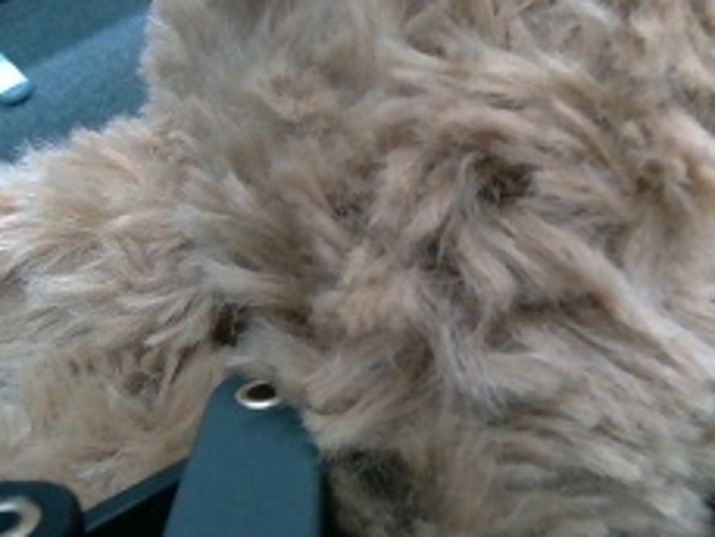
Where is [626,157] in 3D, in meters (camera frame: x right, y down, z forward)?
(0.026, -0.011, 0.064)

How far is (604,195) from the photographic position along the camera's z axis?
0.064m

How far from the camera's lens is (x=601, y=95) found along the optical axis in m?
0.064

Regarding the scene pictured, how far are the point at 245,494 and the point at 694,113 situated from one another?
0.182 ft

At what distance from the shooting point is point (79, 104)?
1437 mm

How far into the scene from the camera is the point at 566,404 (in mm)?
63

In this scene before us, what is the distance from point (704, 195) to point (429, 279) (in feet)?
0.092

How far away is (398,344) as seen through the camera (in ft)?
0.221

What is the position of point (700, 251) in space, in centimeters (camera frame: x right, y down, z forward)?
(3.4, -0.2, 6.4)

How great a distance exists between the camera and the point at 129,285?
3.57 inches

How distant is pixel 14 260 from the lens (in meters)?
0.095

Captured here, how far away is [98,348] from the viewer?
0.295ft

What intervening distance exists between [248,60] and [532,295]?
0.041 m

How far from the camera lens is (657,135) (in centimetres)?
6.3

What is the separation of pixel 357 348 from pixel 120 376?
36mm

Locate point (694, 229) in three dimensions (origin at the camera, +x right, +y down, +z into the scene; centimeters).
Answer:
(3.3, -0.4, 6.4)
